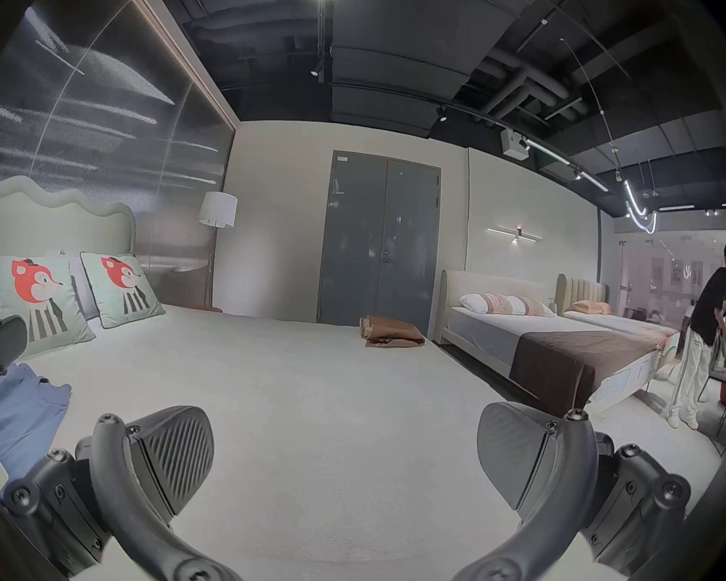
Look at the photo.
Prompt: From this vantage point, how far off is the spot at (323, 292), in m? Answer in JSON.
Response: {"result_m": 2.91}

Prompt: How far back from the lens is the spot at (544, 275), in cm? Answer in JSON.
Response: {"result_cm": 328}

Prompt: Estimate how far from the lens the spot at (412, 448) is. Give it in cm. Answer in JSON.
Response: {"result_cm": 40}

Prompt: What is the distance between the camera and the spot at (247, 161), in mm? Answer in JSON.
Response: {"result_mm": 2615}

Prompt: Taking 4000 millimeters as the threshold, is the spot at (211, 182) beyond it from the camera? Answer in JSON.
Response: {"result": false}

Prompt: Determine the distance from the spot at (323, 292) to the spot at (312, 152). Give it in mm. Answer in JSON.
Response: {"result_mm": 1794}

